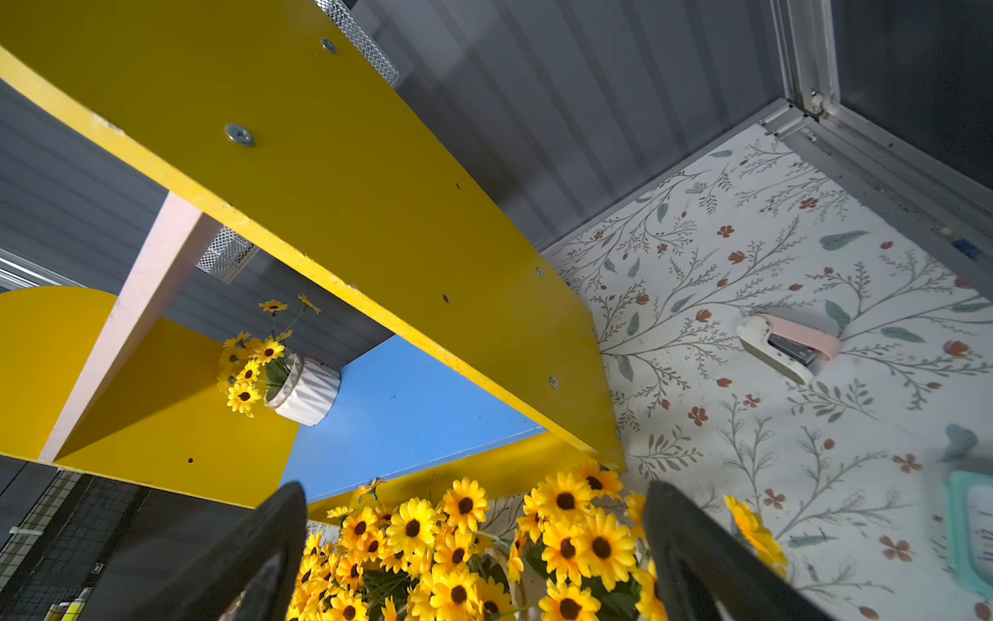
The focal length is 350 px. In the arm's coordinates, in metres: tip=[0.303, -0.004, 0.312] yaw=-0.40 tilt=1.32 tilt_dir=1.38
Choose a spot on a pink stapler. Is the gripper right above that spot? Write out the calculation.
Pink stapler: at (786, 346)
Spot straight below the gripper: (743, 614)
Gap right in the picture ≈ 0.116 m
Gap up in the picture ≈ 0.160 m
Picture right, in the arm's axes = (cos(yaw), sin(yaw)) = (cos(-0.40), sin(-0.40)) = (0.921, -0.389)
Picture up, in the arm's axes = (-sin(yaw), cos(yaw)) = (0.389, 0.921)
Move = gap right × picture right + gap up × picture up = 0.116 × (0.921, -0.389) + 0.160 × (0.389, 0.921) = (0.169, 0.102) m
Target = tip + move = (0.303, -0.004) + (0.169, 0.102) = (0.472, 0.098) m
Distance to move = √(0.169² + 0.102²) = 0.197 m
Lined up (within 0.02 m)? 0.197 ≥ 0.02, so no
